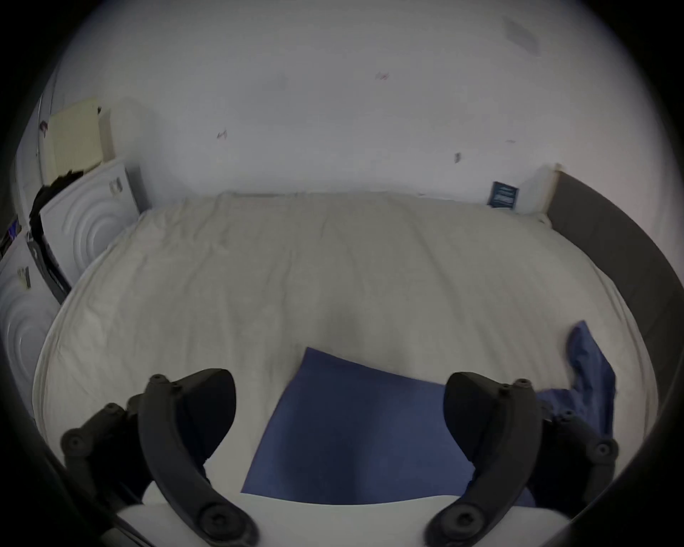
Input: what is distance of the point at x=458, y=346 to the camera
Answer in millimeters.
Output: 227 millimeters
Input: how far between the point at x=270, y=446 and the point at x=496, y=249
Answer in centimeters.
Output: 58.1 centimeters
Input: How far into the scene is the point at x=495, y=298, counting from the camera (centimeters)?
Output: 28.9 centimeters
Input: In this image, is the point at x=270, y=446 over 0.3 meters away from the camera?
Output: no
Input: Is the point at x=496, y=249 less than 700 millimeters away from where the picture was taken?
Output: yes
